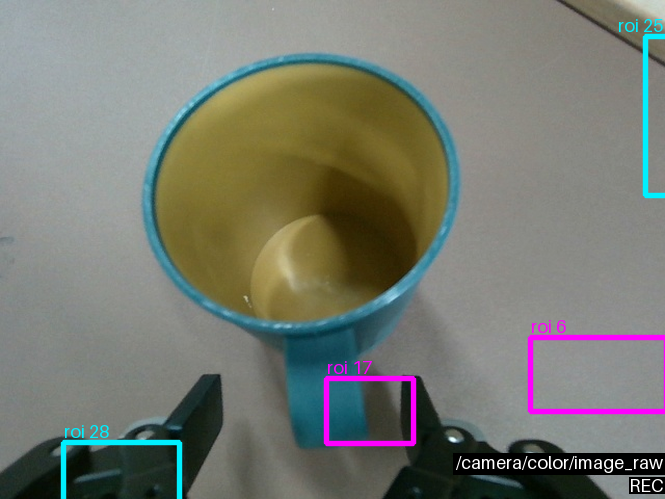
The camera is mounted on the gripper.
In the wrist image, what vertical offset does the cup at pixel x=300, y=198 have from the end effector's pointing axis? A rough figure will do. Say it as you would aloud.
nine centimetres up
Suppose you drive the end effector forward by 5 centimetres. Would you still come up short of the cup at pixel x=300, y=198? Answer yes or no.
no
